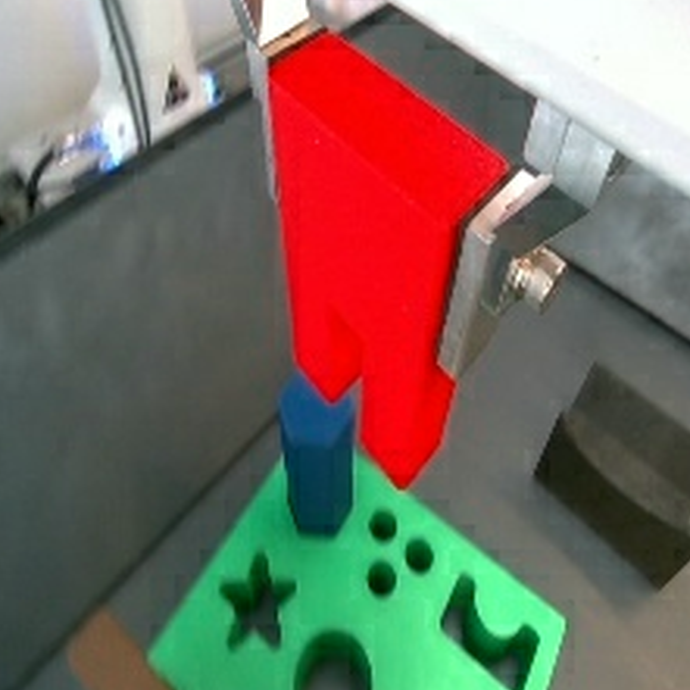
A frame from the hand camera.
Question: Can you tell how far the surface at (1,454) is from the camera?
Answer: 358 mm

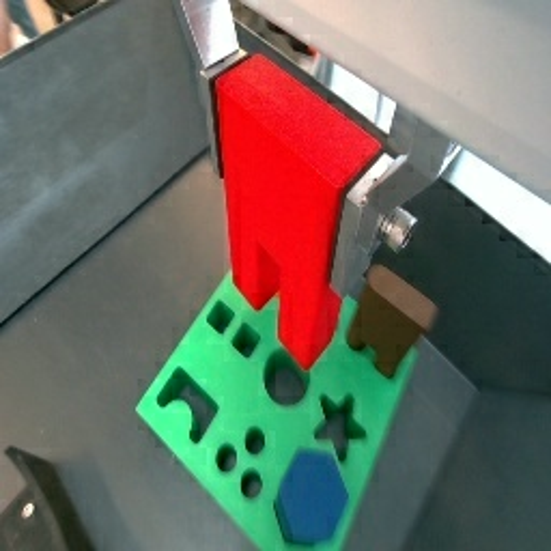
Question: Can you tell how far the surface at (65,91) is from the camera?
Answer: 474 mm

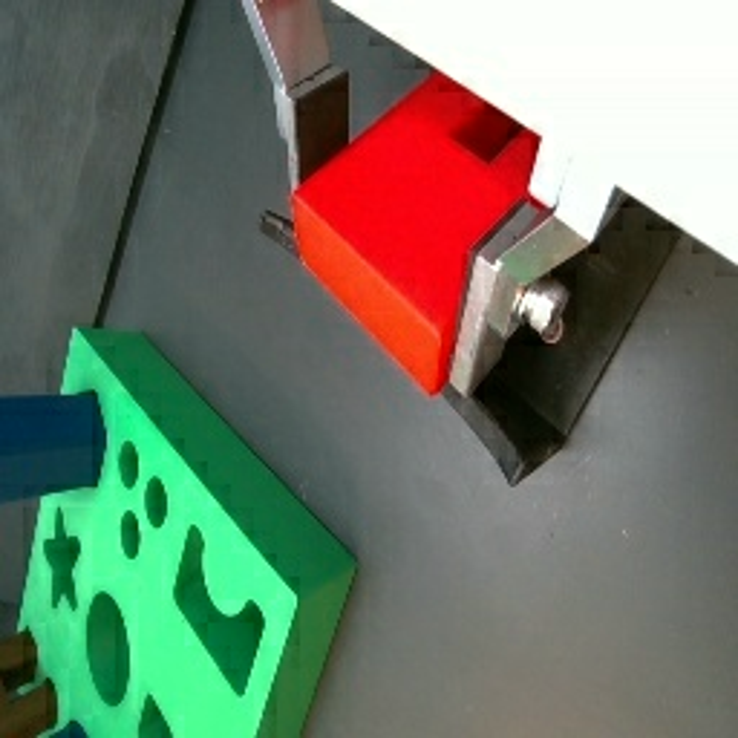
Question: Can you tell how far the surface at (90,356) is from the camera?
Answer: 299 mm

